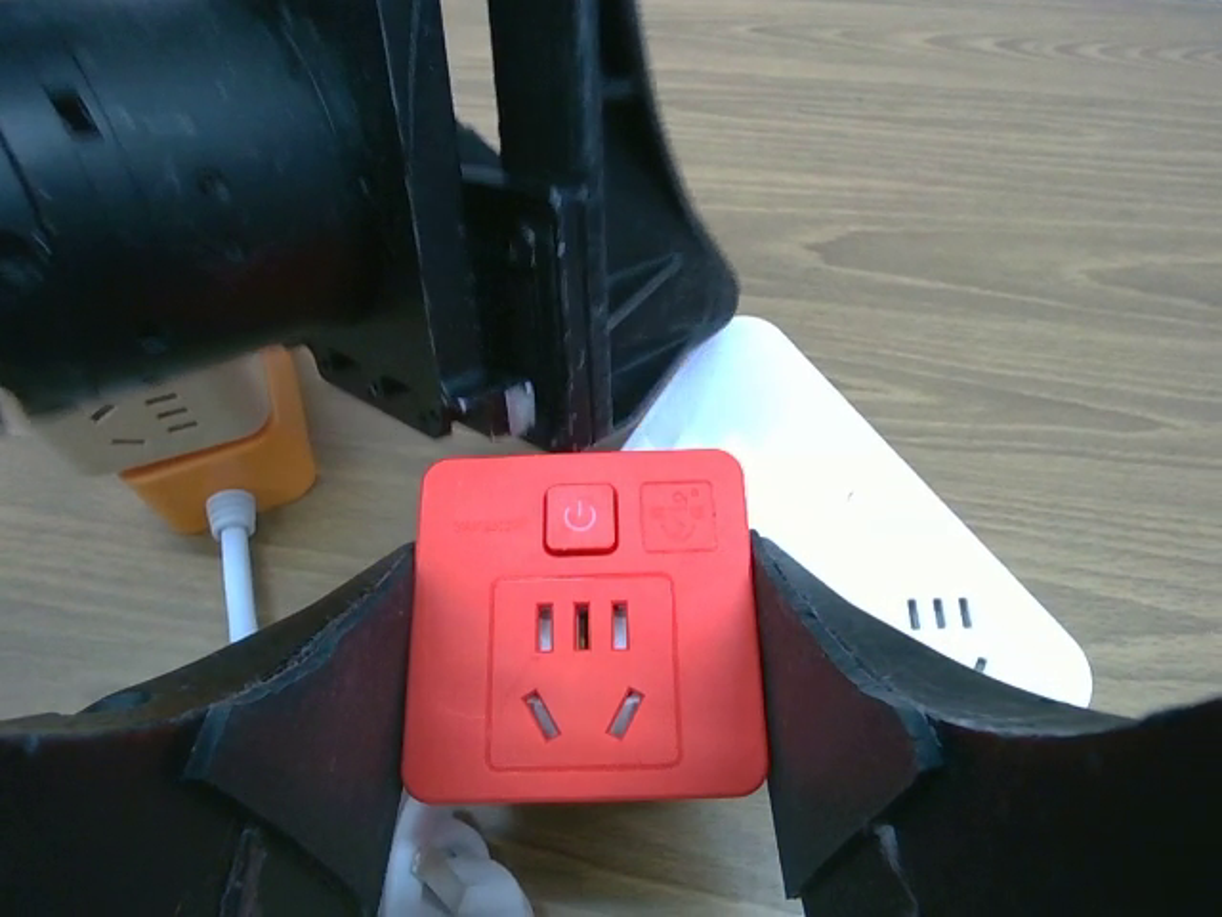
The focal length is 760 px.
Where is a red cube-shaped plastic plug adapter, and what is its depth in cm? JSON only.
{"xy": [583, 667], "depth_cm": 12.3}
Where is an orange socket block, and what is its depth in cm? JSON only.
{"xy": [270, 463], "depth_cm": 22.5}
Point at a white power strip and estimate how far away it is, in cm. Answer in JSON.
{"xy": [833, 495], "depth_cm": 18.9}
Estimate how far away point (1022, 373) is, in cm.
25.1
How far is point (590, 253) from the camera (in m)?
0.125
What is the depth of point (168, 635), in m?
0.214
